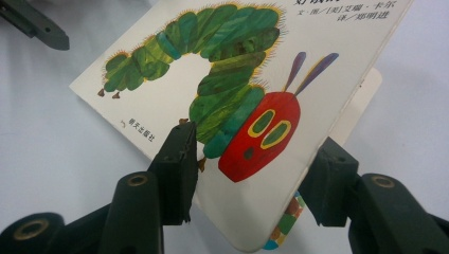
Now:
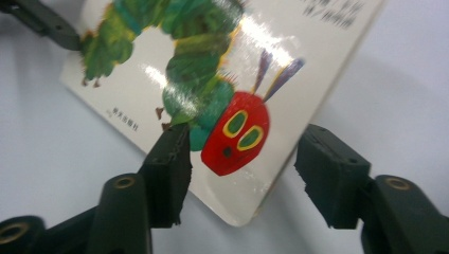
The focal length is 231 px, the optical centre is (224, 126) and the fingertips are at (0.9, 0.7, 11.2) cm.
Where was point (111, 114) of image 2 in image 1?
[126, 125]
